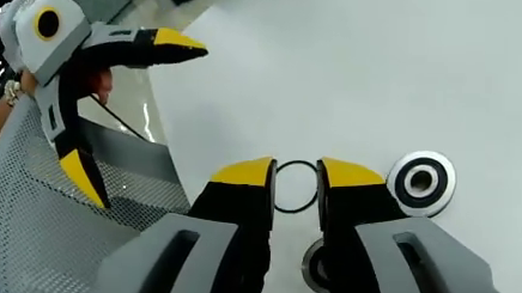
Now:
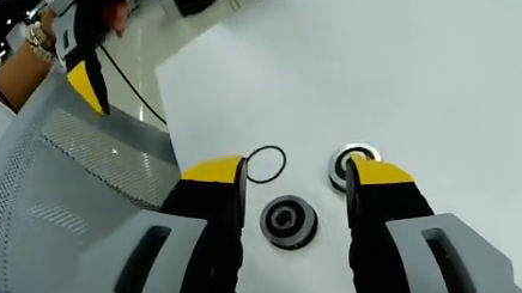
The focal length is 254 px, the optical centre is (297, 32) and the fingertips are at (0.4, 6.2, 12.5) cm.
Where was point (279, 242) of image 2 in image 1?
[323, 292]
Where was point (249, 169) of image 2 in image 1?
[277, 188]
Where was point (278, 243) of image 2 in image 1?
[322, 292]
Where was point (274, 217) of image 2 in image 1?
[321, 265]
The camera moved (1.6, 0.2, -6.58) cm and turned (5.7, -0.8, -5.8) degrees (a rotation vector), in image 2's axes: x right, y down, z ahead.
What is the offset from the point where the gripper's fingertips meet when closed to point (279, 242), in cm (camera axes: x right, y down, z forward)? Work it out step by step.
Match in image 1: (323, 292)
Lens distortion: too large to triangulate
Estimated depth ≈ 13.4 cm
Right of the camera ≈ -1.2 cm
Down from the camera ≈ 14.9 cm
From the fingertips = (right, down, depth) − fingertips = (-1.2, 14.9, 13.4) − (0.4, 6.2, 12.5) = (-1.6, 8.7, 0.9) cm
Between the fingers? no
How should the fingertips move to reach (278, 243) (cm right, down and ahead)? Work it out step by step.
Match in image 1: (322, 292)
Lens distortion: too large to triangulate
Estimated depth ≈ 13.4 cm
Right of the camera ≈ -1.3 cm
Down from the camera ≈ 15.1 cm
From the fingertips = (right, down, depth) − fingertips = (-1.3, 15.1, 13.4) − (0.4, 6.2, 12.5) = (-1.7, 8.9, 0.9) cm
Between the fingers? no
